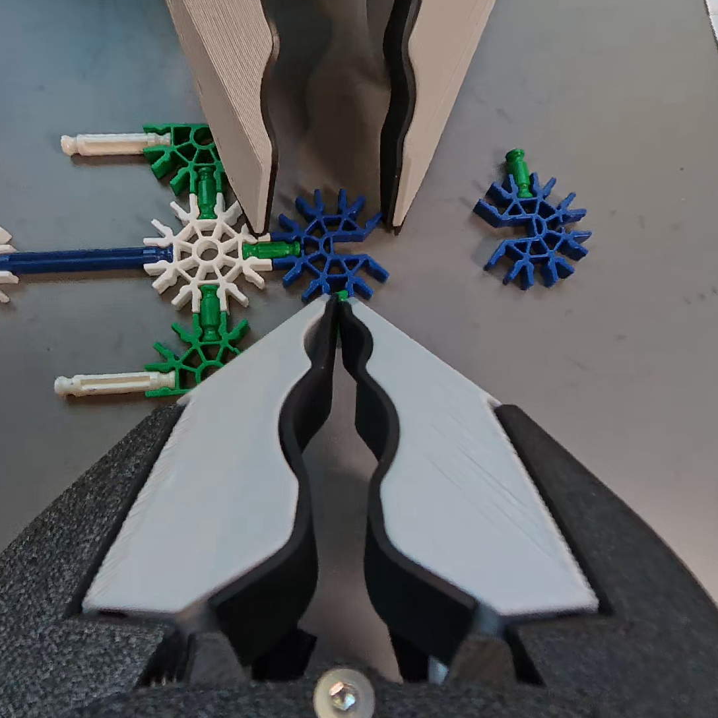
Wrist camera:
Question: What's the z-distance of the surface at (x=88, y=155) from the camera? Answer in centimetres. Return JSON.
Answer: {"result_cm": 16.5}

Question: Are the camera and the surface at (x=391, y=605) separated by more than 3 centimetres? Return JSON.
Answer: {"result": true}

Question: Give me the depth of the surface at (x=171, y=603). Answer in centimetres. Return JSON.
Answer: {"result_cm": 6.4}

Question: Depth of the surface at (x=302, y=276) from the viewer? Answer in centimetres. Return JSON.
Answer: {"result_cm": 16.6}

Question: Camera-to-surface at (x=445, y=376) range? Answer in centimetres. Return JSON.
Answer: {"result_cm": 10.5}

